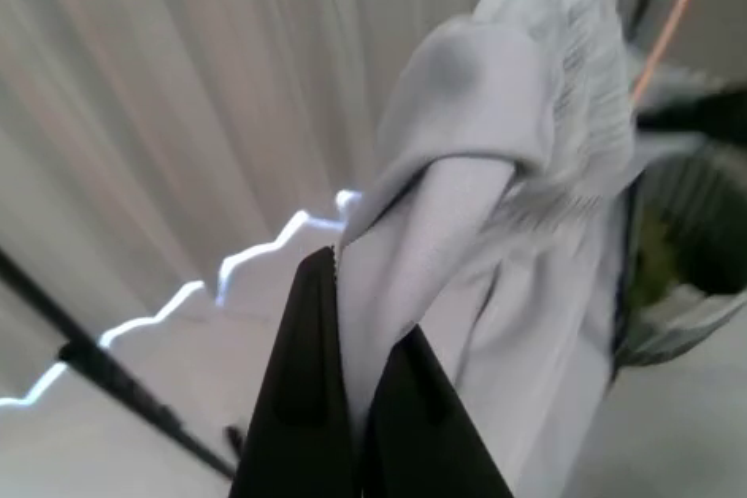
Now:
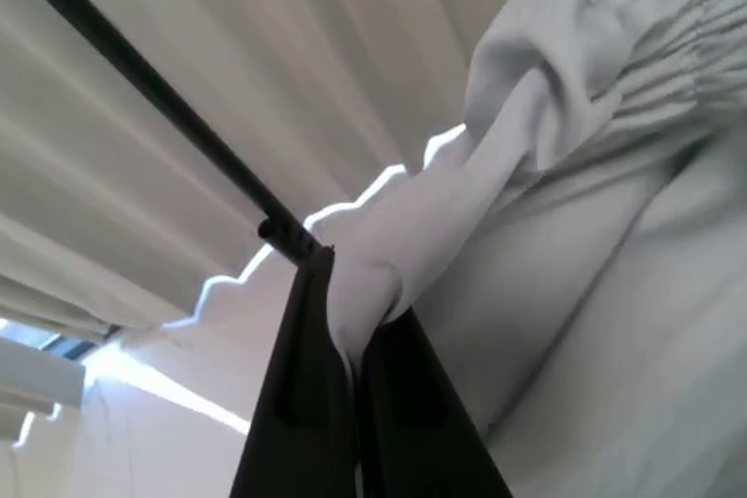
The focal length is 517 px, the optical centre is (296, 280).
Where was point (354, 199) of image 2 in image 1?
[154, 314]
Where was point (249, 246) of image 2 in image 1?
[40, 366]
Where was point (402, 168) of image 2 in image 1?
[201, 284]
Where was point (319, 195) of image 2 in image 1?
[118, 313]
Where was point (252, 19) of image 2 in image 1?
[55, 143]
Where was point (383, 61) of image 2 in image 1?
[182, 190]
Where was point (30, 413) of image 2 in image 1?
out of view
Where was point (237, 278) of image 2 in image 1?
[23, 399]
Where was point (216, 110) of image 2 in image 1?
[9, 224]
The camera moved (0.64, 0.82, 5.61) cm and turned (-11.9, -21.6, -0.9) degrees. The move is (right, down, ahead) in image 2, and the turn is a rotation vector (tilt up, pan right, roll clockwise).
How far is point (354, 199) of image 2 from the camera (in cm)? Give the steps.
In image 1: (154, 314)
Lens distortion: small
Without the rotation = (154, 314) rotated by (11.9, 21.6, 0.9) degrees = (353, 205)
Disparity in y = 205 − 199 = 6 px, too small to triangulate
Depth ≈ 147.4 cm
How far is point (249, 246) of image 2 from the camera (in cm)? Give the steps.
In image 1: (40, 366)
Lens distortion: small
Without the rotation = (40, 366) rotated by (11.9, 21.6, 0.9) degrees = (255, 251)
Disparity in x = 255 − 249 = 6 px, too small to triangulate
Depth ≈ 152.8 cm
